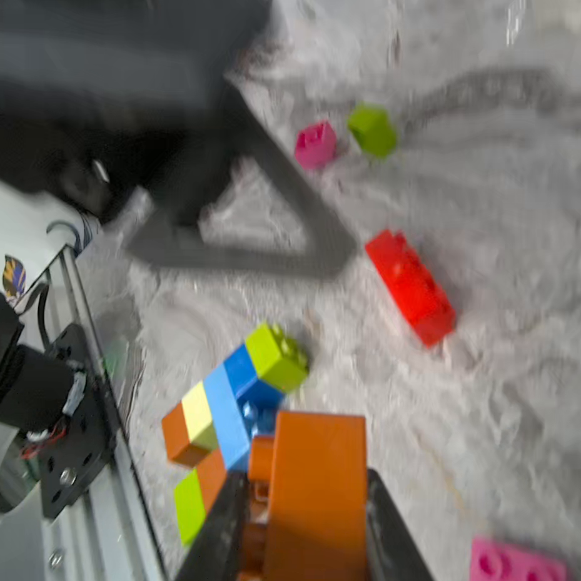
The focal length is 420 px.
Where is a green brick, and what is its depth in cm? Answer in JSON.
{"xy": [281, 361], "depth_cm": 25.7}
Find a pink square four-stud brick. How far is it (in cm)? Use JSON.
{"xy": [518, 580], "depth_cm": 15.2}
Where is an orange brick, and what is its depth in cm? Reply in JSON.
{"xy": [314, 570], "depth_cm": 8.0}
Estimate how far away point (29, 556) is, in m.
0.327
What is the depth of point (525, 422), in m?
0.194
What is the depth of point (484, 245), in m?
0.254
